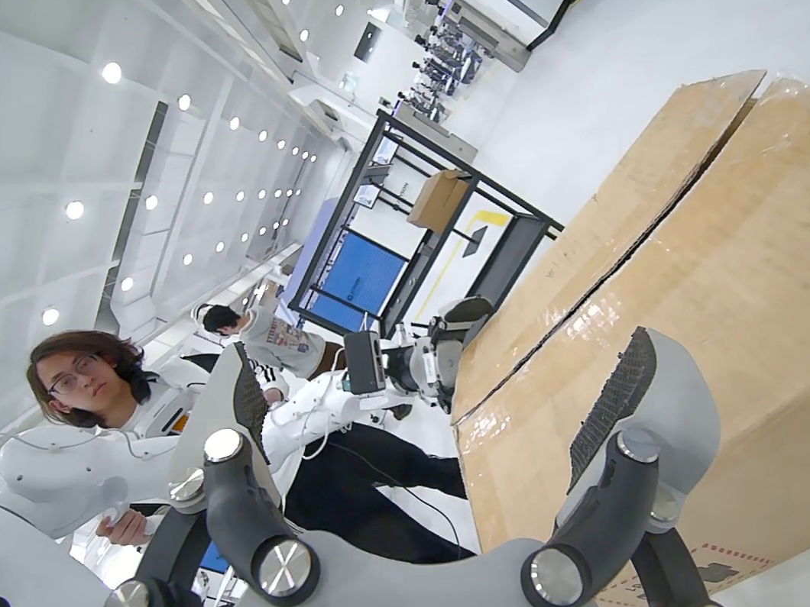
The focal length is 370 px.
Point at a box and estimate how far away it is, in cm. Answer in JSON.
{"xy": [439, 198], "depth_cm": 135.3}
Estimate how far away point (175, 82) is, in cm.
386.2
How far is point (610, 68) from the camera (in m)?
2.11
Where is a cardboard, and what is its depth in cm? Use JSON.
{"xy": [575, 250], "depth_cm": 30.0}
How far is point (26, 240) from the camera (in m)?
3.17
